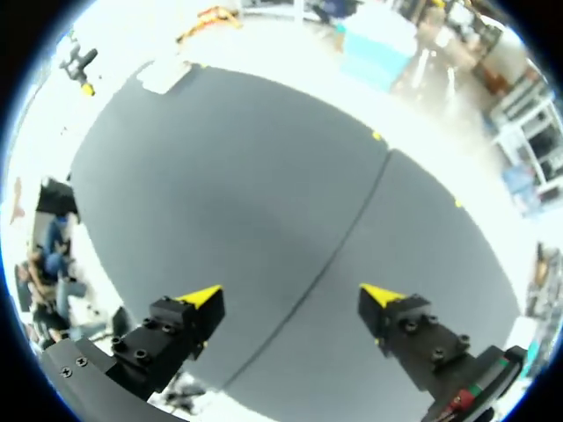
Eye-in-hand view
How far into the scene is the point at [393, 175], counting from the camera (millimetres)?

341 millimetres

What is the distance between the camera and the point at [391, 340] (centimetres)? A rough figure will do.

6 centimetres

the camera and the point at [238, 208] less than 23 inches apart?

Yes

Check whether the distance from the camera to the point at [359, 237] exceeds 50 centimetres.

No

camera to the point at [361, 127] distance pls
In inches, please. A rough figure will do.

14 inches

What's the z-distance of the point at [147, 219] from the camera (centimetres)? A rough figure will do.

33 centimetres

